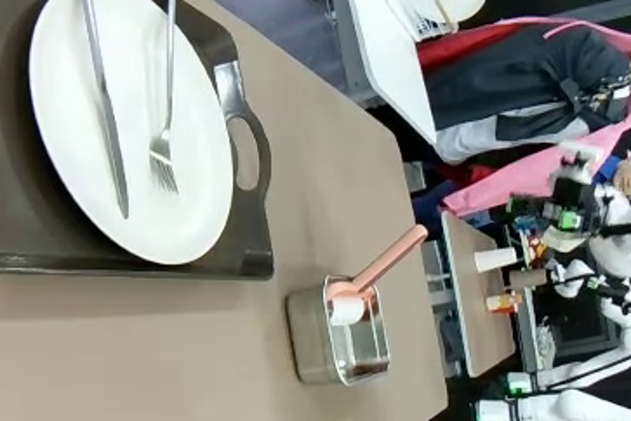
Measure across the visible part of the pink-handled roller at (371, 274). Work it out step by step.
Real span ≈ 12.7 cm
Edges: (338, 298), (426, 236)
Span in the image = √((426 - 338)² + (298 - 236)²) = 108 px
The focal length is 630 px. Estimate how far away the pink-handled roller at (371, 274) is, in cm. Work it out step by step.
Depth = focal length · real span / span in the image = 630 · 12.7 / 108 = 74.1 cm
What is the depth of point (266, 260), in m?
0.663
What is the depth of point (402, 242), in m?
0.734
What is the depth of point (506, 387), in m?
2.509
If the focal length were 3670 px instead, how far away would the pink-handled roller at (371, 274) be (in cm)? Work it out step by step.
Depth = focal length · real span / span in the image = 3670 · 12.7 / 108 = 431.6 cm
